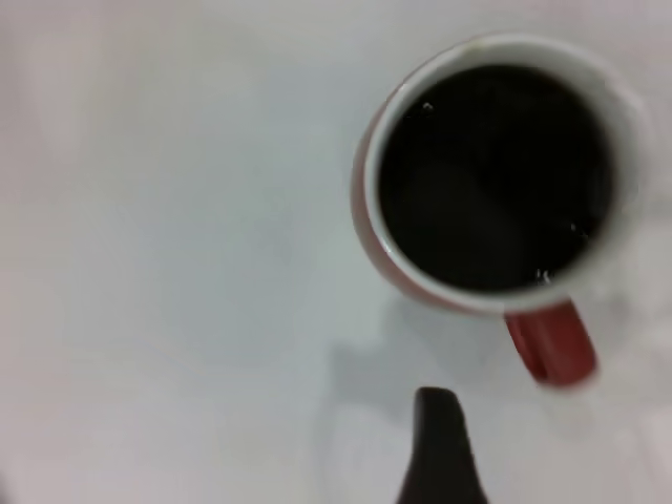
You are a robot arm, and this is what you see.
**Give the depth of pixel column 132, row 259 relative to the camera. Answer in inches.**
12.1 in

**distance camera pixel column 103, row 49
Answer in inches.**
11.8 in

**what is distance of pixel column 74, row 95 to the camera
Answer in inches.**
11.9 in

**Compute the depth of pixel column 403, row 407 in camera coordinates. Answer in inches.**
11.8 in

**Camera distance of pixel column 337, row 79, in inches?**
11.5 in

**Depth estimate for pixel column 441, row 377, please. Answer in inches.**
11.8 in

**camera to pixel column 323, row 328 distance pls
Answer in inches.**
11.9 in

